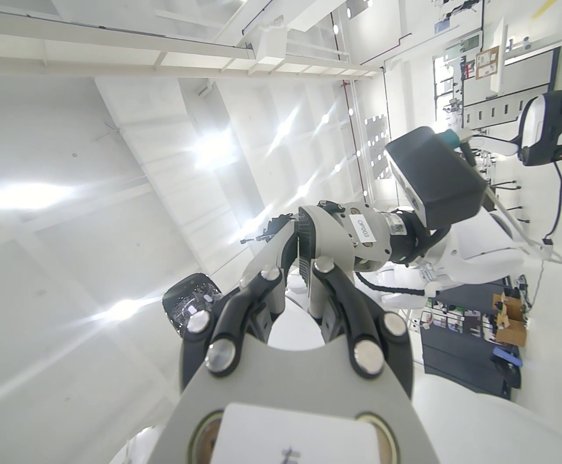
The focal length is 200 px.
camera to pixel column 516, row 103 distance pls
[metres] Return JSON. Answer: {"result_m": 2.38}
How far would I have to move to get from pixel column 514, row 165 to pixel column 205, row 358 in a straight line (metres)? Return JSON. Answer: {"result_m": 5.07}
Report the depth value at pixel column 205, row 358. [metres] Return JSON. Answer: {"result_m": 0.06}
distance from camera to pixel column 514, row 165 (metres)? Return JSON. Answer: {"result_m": 3.35}
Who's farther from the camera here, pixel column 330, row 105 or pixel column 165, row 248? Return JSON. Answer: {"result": "pixel column 330, row 105"}
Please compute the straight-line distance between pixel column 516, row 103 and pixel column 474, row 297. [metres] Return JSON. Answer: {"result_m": 3.35}
